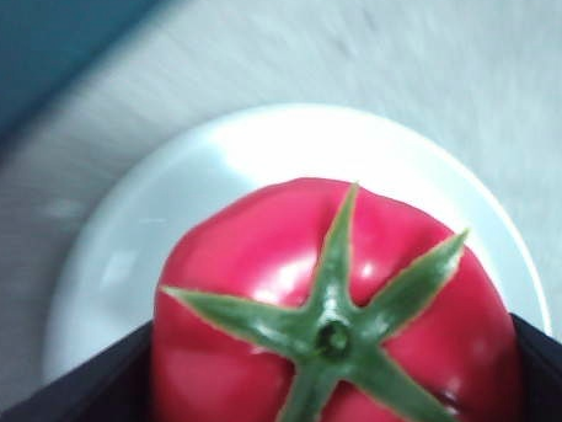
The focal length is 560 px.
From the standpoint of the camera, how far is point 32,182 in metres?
0.241

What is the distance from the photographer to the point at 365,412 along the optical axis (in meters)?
0.099

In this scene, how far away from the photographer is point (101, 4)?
267 millimetres

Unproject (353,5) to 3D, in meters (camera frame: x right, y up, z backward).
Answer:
(0.038, 0.108, -0.289)

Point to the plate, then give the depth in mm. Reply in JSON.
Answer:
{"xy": [130, 223], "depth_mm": 227}

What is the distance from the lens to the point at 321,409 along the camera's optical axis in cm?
9.9

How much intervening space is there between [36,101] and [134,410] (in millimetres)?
177

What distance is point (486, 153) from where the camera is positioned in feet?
0.883

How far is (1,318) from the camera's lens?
0.223 m

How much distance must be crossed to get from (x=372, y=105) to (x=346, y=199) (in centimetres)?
17.0

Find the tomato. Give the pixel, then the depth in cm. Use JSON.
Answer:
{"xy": [332, 347], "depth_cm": 10.0}

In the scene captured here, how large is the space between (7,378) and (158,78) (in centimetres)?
13.7

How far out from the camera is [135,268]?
0.741 ft

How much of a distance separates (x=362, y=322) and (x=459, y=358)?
0.020 metres

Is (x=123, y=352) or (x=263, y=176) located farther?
(x=263, y=176)

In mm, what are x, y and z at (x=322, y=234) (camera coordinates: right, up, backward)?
(8, -5, -109)

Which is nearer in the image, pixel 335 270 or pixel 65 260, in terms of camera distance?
pixel 335 270

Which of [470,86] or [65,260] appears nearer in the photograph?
[65,260]

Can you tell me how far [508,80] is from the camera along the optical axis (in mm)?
285
